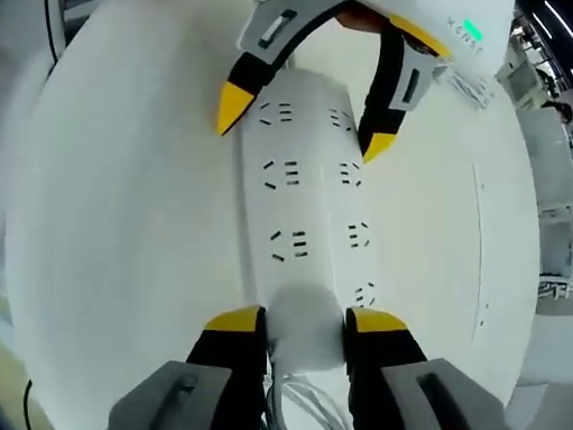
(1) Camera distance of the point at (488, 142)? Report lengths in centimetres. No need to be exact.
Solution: 33
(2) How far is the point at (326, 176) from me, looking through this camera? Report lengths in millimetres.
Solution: 157
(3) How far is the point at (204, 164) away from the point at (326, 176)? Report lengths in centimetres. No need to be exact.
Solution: 9
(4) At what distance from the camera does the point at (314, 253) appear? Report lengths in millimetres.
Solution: 147
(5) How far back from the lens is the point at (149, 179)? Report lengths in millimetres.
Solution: 149
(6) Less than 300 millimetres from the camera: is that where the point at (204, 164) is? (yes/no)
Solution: yes
